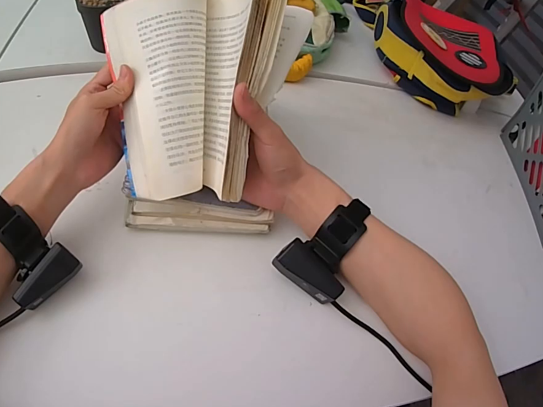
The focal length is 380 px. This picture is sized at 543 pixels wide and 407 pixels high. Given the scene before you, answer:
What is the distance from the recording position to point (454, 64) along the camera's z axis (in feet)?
1.817

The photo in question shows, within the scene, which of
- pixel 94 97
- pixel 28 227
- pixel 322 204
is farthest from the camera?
pixel 322 204

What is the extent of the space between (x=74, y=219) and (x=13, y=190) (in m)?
0.091

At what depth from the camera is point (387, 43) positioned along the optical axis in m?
0.611

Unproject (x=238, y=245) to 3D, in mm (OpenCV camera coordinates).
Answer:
(-34, 44, 385)

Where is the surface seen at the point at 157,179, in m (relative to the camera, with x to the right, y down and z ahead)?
(-0.101, -0.023, 0.327)

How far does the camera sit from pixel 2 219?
26.2cm

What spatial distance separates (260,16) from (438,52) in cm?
40.8

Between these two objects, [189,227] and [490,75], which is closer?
[189,227]

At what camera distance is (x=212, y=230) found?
1.246ft

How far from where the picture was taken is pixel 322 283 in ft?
1.159

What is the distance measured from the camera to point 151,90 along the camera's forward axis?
325mm

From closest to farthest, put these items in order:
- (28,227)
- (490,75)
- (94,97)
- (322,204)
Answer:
(28,227) → (94,97) → (322,204) → (490,75)

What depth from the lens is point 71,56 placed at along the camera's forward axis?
501mm

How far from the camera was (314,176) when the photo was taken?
1.195 feet

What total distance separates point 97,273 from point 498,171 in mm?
643

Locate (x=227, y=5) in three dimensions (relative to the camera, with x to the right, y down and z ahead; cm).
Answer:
(-3.9, -21.3, 36.3)

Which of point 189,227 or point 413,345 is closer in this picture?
point 413,345

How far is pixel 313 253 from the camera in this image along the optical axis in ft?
1.177

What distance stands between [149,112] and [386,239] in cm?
24.9

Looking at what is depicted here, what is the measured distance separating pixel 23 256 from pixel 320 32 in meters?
0.566

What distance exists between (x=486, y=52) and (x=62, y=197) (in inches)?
29.27
